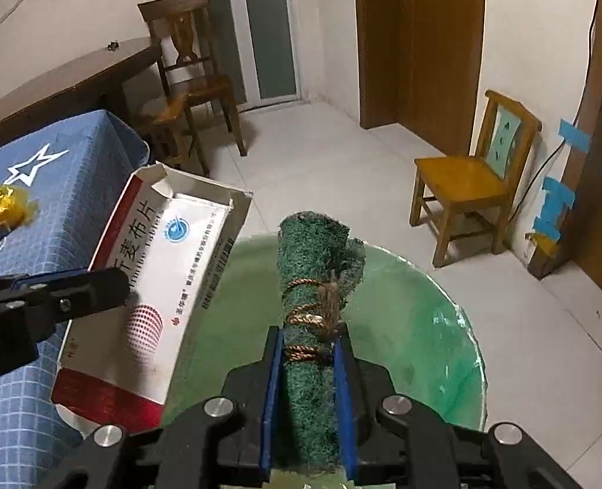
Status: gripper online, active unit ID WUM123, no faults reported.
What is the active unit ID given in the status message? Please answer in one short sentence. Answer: The active unit ID is WUM123.
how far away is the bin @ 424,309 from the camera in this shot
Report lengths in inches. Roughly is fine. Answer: The bin @ 424,309 appears at a camera distance of 9 inches.
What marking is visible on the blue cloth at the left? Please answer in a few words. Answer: A white star outline
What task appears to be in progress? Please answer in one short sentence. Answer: The gripper appears to be holding a rolled green item above a round green container.
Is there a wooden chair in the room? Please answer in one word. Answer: Yes
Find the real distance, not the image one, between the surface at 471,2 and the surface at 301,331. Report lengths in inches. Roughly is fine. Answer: Straight-line distance, the surface at 471,2 to the surface at 301,331: 60 inches.
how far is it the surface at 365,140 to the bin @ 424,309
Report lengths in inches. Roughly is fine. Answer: The estimated distance from the bin @ 424,309 to the surface at 365,140 is 70 inches.
